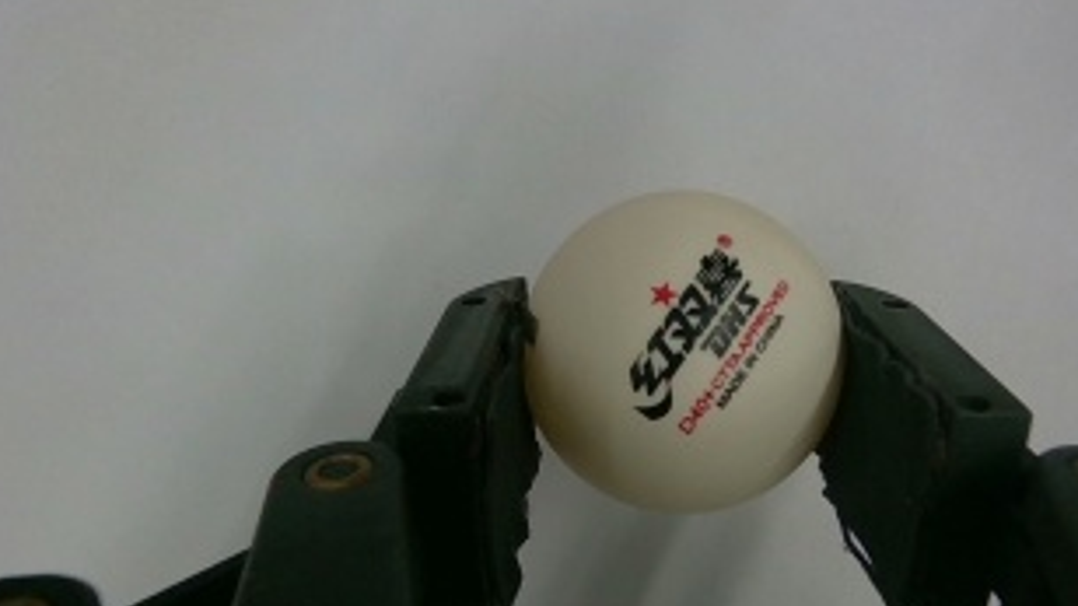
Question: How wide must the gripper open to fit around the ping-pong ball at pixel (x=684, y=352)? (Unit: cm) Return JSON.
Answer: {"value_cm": 3.2}

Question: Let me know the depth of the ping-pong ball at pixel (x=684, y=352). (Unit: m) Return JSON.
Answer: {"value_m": 0.072}

